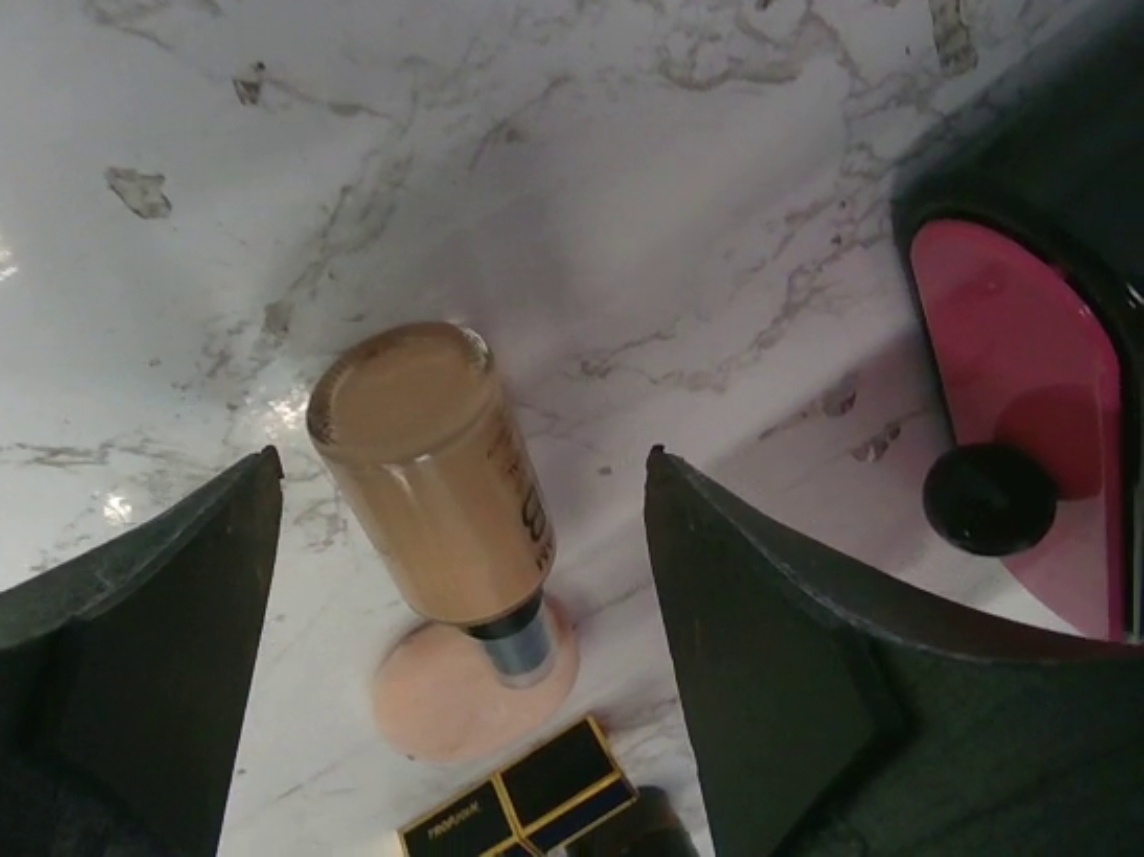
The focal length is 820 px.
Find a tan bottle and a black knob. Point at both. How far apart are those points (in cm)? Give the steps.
Tan bottle: at (413, 427), depth ≈ 14.1 cm
Black knob: at (988, 496), depth ≈ 20.6 cm
Offset across the image ≈ 14.3 cm
Depth offset = 20.6 - 14.1 = 6.5 cm
Distance = √(offset across the image² + depth offset²) = √(14.3² + 6.5²) = 15.7 cm
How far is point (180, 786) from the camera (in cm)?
9.7
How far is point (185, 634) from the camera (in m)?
0.098
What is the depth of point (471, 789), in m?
0.265
